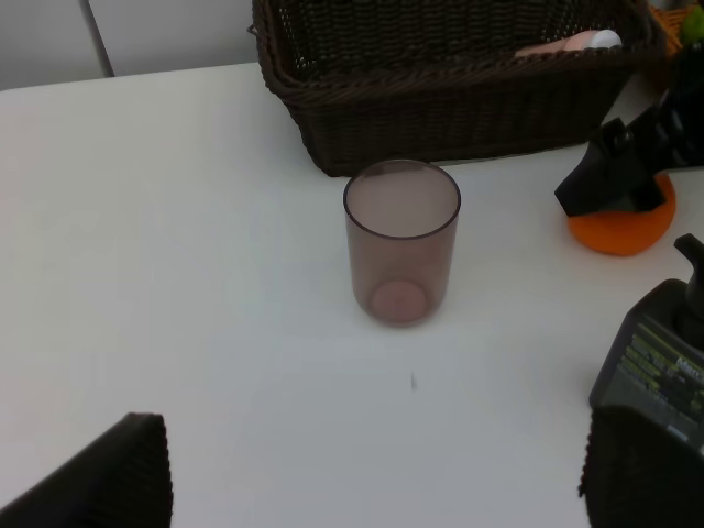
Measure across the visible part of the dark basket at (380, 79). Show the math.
Physical size ≈ 26.8 cm
Opposite edges: (270, 88), (622, 88)
Size in pixels = 622 - 270 = 352 px
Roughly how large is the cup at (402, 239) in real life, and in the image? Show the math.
Physical size ≈ 10.9 cm
Opposite edges: (402, 161), (402, 325)
Size in pixels = 325 - 161 = 164 px
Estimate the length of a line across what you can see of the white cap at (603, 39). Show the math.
Physical size ≈ 2.1 cm
Opposite edges: (591, 39), (619, 39)
Size in pixels = 619 - 591 = 28 px
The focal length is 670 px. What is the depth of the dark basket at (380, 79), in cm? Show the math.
Distance = focal length × physical size / size in pixels = 670 × 26.8 / 352 = 51.0 cm
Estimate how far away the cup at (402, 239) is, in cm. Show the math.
Distance = focal length × physical size / size in pixels = 670 × 10.9 / 164 = 44.5 cm
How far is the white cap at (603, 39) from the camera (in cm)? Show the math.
Distance = focal length × physical size / size in pixels = 670 × 2.1 / 28 = 50.2 cm
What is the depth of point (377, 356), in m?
0.44
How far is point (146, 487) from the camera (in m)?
0.10
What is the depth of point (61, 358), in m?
0.45
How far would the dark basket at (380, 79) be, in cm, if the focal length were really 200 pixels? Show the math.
Distance = focal length × physical size / size in pixels = 200 × 26.8 / 352 = 15.2 cm
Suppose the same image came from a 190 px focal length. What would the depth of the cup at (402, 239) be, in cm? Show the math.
Distance = focal length × physical size / size in pixels = 190 × 10.9 / 164 = 12.6 cm
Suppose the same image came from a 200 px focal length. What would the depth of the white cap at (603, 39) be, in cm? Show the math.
Distance = focal length × physical size / size in pixels = 200 × 2.1 / 28 = 15.0 cm
